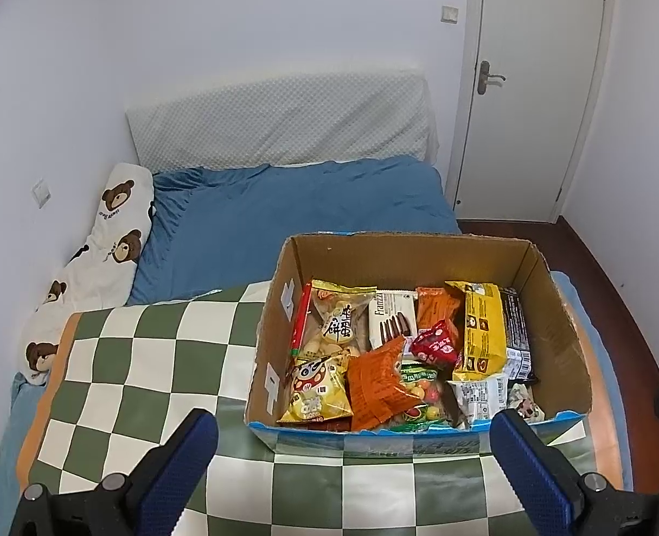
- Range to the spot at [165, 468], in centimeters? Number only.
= 6.9
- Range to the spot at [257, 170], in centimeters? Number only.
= 148.6
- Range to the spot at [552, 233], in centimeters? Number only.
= 181.4
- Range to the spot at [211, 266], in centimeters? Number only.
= 105.6
